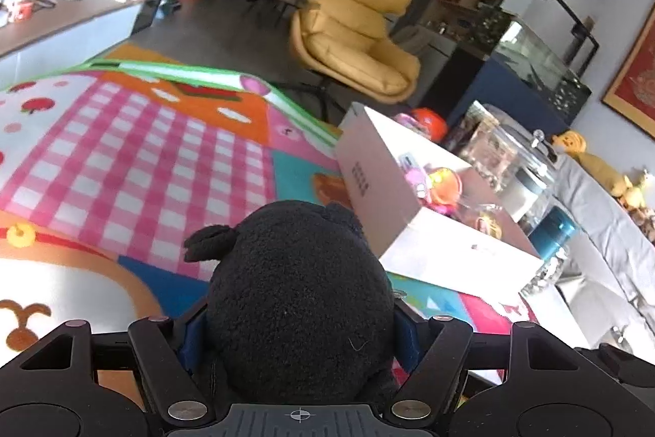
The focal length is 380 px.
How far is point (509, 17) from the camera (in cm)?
188.5
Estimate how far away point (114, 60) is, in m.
0.384
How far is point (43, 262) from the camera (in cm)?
16.1
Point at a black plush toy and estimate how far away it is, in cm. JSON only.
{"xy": [298, 310], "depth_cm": 9.9}
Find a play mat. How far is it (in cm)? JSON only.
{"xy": [136, 148], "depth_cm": 27.2}
